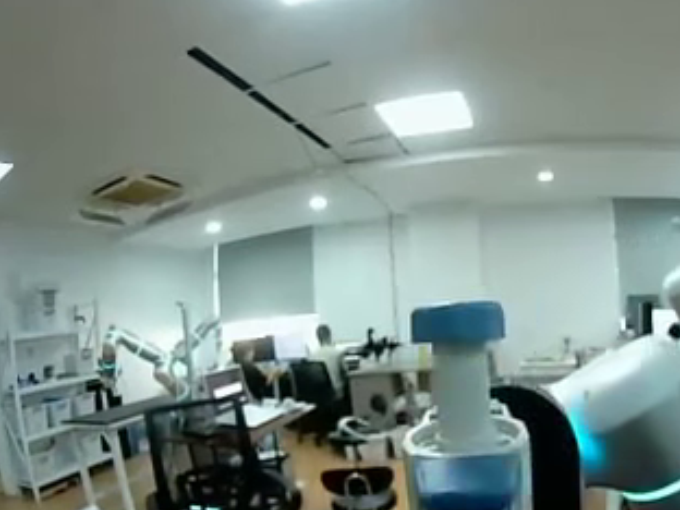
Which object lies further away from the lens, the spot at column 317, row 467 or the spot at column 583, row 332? spot at column 583, row 332
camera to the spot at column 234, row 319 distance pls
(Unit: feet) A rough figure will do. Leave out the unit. 21
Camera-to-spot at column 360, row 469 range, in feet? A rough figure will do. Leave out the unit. 6
